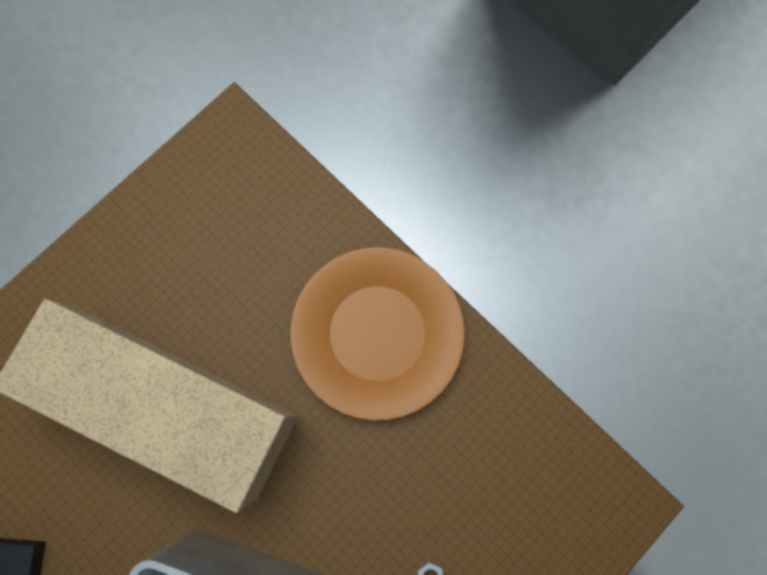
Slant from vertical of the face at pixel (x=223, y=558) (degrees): 0
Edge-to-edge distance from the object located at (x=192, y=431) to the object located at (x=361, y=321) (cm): 2
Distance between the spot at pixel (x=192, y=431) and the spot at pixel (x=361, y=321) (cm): 17
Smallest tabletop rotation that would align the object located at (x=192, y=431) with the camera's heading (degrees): 68
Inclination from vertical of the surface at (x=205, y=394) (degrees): 90
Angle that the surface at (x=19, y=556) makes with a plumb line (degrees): 90
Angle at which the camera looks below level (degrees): 79
